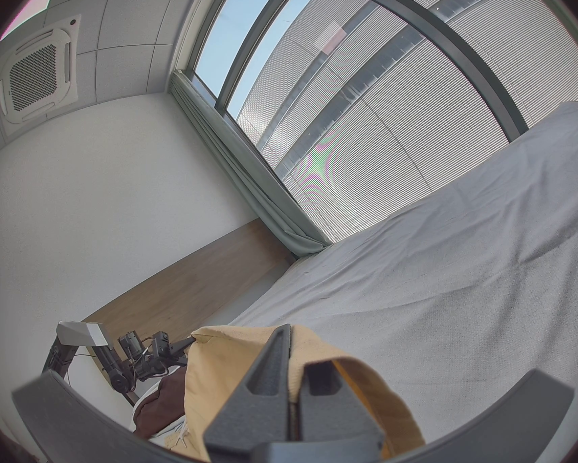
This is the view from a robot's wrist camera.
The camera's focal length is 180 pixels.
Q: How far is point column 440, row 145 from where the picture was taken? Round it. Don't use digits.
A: Sixty-six centimetres
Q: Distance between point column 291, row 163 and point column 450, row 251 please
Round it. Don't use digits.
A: One hundred fourteen centimetres
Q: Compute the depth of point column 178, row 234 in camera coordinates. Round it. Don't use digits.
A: One hundred six centimetres
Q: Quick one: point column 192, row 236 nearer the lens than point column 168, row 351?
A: Nope
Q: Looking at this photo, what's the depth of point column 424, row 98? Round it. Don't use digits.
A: Sixty-one centimetres
